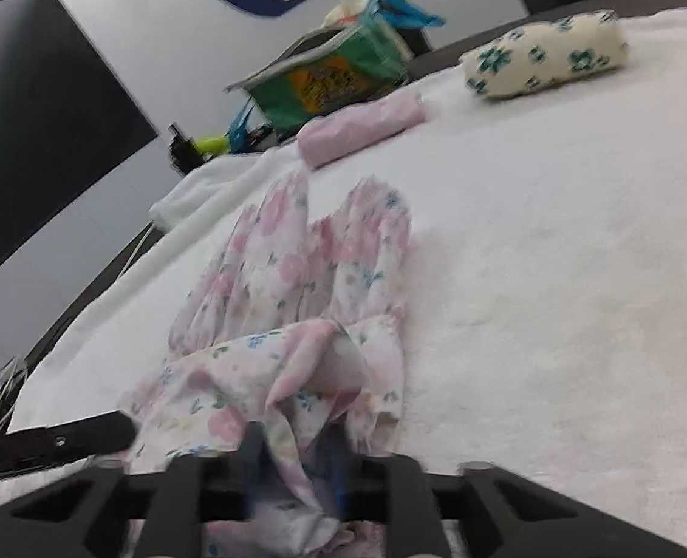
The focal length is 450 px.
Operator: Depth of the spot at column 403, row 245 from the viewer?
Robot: Roughly 8.9 in.
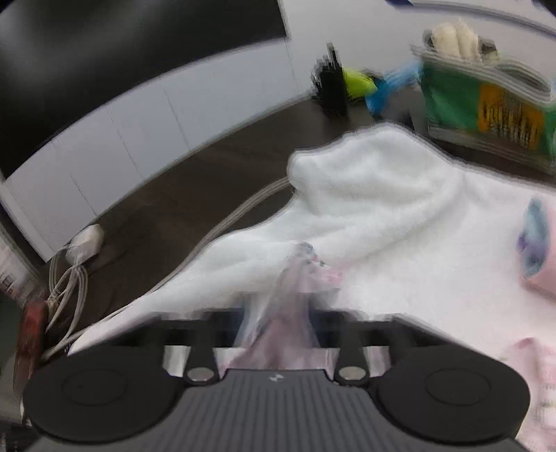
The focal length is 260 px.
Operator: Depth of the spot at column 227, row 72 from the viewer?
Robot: Roughly 63.1 in.
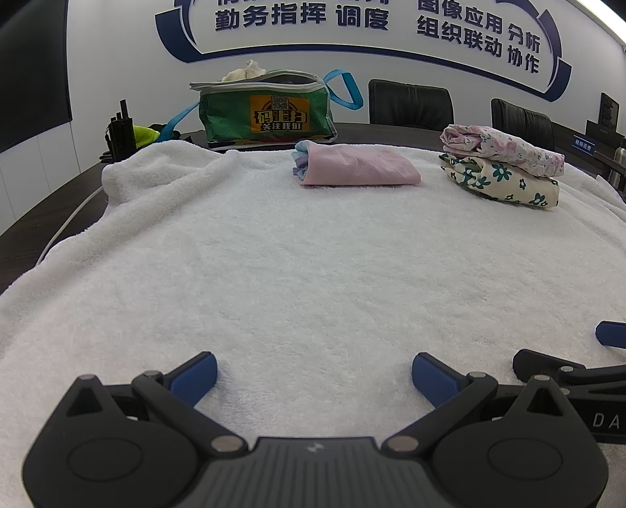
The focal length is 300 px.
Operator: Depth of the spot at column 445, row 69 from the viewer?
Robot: Roughly 83.2 in.
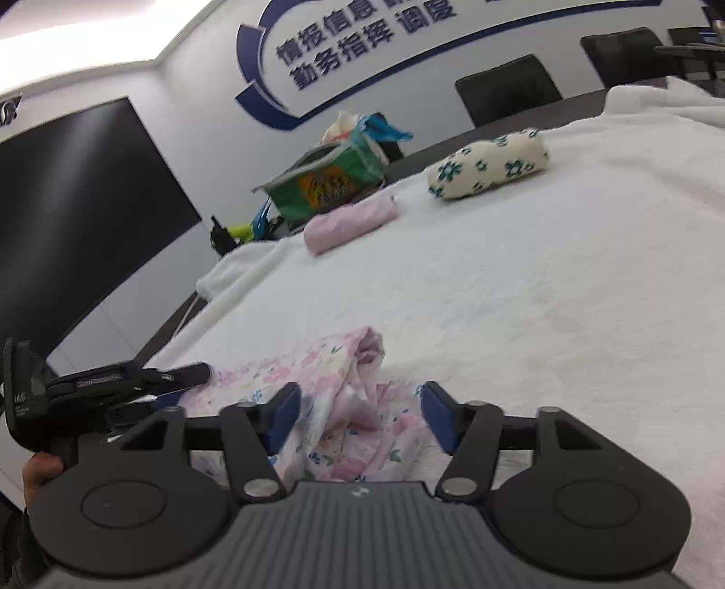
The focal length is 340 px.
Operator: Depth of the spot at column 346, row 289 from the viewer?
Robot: Roughly 14.9 in.
